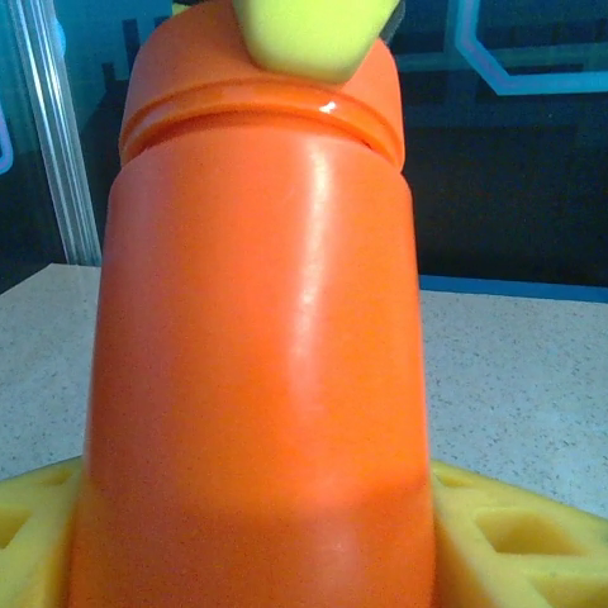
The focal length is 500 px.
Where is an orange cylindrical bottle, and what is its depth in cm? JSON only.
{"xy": [256, 475], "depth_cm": 5.6}
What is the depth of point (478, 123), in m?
0.520
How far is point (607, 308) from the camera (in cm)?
49.1
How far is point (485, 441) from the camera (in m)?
0.337
